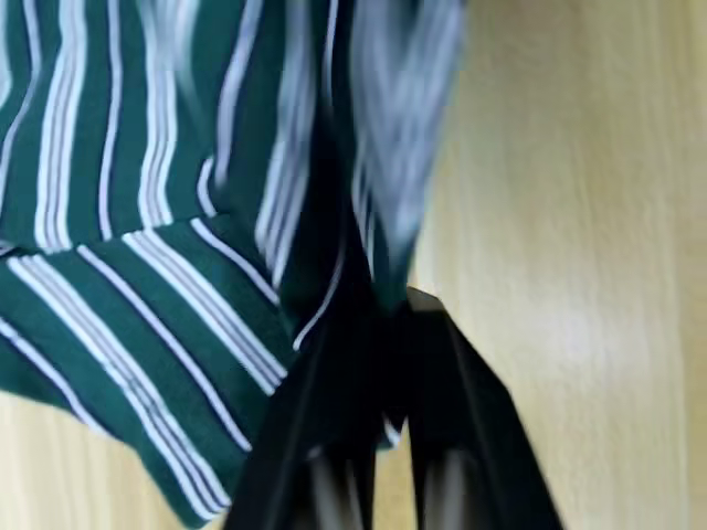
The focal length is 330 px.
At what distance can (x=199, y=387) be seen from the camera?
13.3cm

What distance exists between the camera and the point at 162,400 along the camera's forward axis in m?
0.133

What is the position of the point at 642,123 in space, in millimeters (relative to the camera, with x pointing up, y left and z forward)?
(60, -105, 123)

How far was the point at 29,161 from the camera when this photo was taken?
13.4 cm

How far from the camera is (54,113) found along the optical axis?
133 millimetres

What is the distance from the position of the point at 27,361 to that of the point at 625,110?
25.5cm

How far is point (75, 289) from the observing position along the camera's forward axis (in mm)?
136

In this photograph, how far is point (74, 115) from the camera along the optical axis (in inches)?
5.23

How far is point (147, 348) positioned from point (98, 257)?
43mm

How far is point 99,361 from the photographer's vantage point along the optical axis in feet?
0.439

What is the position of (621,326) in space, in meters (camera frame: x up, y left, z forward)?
(-0.016, -0.101, 0.129)

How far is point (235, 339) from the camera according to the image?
0.432ft

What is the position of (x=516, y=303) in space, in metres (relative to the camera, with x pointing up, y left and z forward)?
(-0.007, -0.062, 0.131)

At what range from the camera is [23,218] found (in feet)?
0.447

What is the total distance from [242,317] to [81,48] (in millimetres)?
125

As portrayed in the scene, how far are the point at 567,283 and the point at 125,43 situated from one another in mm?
195

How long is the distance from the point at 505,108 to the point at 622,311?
8.9cm

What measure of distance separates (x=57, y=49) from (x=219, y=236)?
3.98 inches
